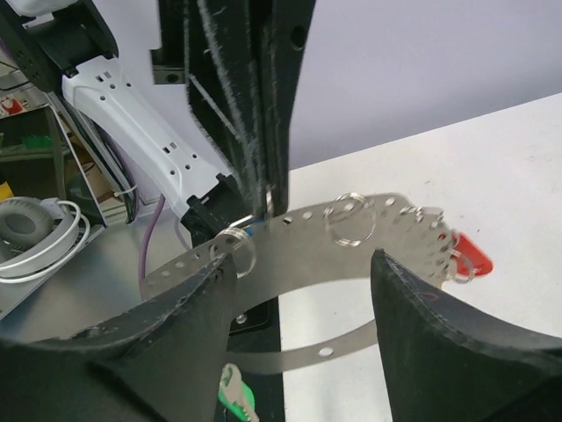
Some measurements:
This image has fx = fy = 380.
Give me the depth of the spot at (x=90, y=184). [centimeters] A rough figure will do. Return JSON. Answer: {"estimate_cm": 74}
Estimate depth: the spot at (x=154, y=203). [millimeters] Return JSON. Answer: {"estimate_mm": 795}
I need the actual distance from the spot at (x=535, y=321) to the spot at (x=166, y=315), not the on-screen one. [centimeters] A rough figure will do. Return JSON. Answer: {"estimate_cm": 39}
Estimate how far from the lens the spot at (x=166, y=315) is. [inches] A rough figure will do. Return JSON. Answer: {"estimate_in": 3}
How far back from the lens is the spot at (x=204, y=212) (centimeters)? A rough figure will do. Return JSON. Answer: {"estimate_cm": 45}
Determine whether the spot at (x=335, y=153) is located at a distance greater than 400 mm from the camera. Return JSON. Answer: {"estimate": true}
